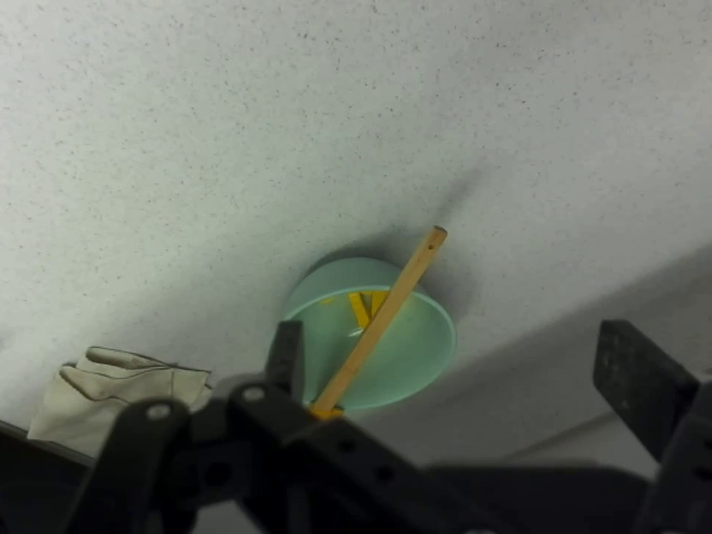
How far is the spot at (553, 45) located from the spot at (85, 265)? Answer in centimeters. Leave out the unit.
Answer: 43.1
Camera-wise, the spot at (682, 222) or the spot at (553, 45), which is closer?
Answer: spot at (553, 45)
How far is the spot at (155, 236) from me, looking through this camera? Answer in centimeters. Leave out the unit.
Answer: 47.7
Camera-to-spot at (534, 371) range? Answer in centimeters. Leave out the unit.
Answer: 68.9
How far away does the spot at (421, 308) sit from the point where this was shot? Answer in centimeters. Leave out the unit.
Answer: 51.8
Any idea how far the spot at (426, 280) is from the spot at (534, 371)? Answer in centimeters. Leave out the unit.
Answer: 23.5
